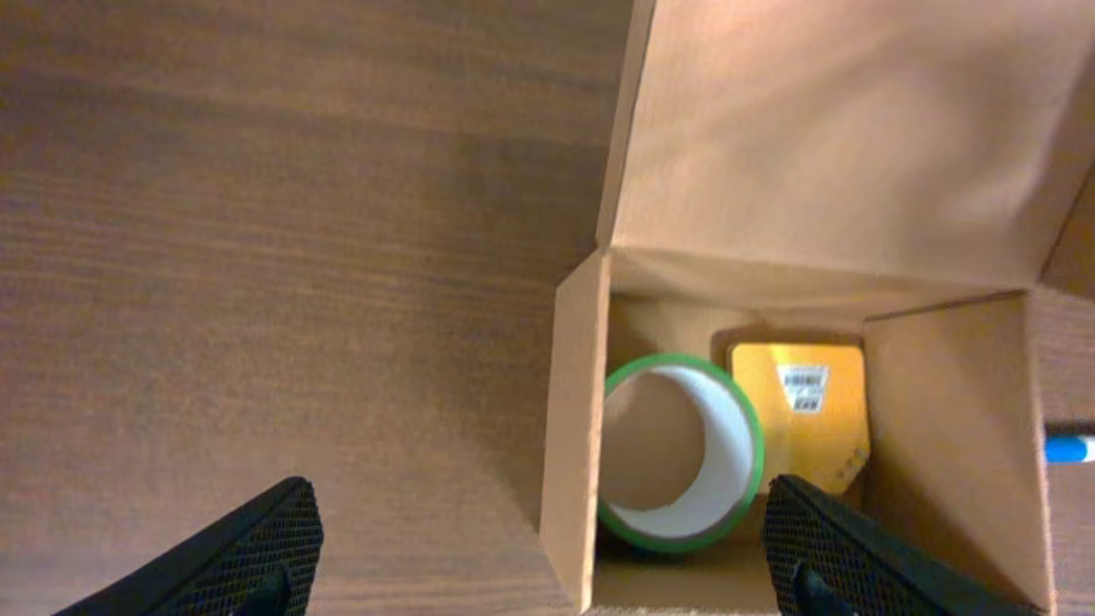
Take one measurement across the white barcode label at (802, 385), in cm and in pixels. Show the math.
Actual size ≈ 2.6 cm
Opposite edges: (802, 365), (802, 413)
Size in the image = 413 - 365 = 48 px
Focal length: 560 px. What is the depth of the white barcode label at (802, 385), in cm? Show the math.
Distance from the camera = focal length × actual size / size in the image = 560 × 2.6 / 48 = 30.3 cm
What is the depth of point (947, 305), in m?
0.266
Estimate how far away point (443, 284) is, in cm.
30.3
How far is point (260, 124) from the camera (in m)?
0.301
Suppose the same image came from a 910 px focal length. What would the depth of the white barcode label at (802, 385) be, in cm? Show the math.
Distance from the camera = focal length × actual size / size in the image = 910 × 2.6 / 48 = 49.3 cm
